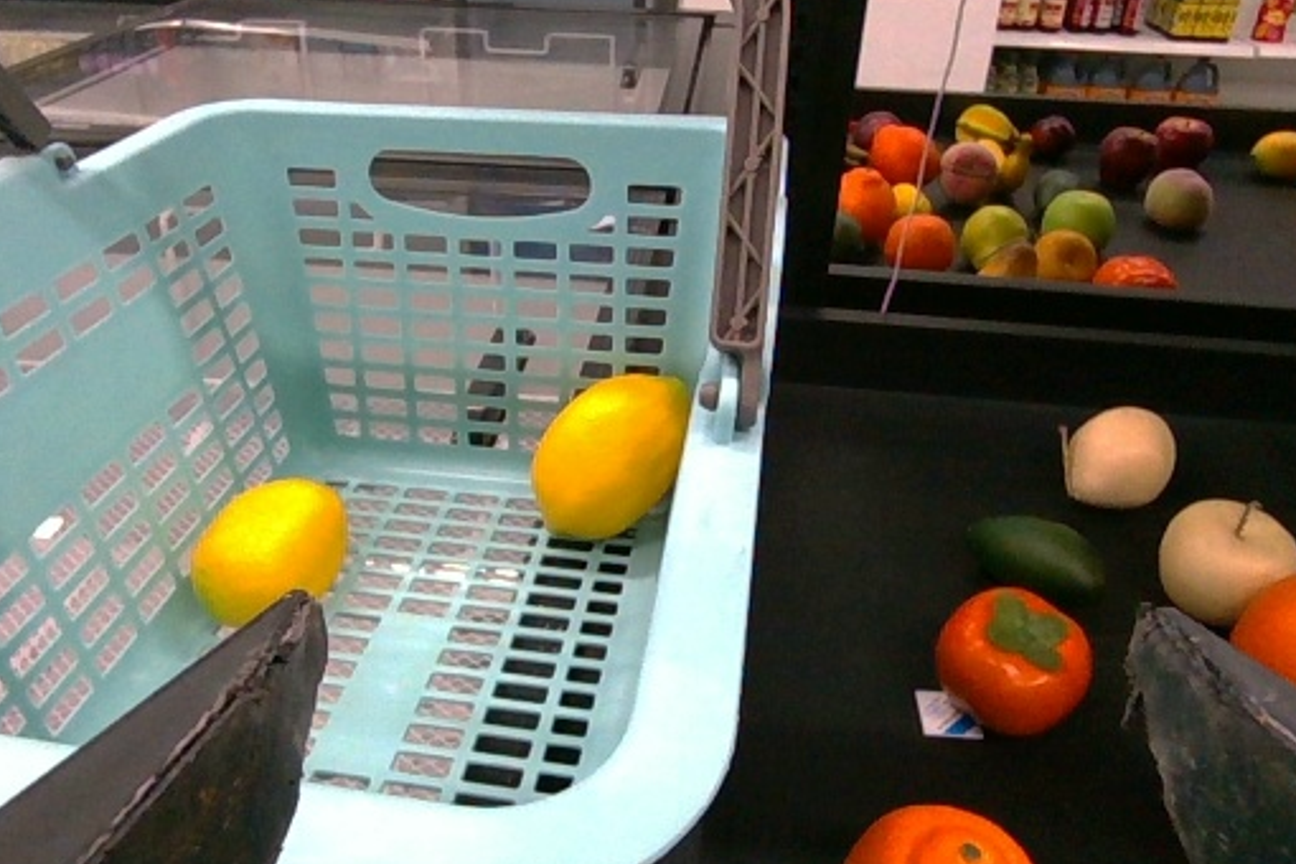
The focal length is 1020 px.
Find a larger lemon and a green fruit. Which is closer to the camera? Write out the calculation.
Larger lemon: at (273, 542), depth ≈ 41.5 cm
Green fruit: at (1025, 550), depth ≈ 67.2 cm
Compare the depths: 41.5 < 67.2
Answer: larger lemon
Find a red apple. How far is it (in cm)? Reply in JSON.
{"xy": [1182, 135], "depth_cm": 145.4}
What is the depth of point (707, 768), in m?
0.16
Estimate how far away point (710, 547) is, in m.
0.20
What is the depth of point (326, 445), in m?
0.54
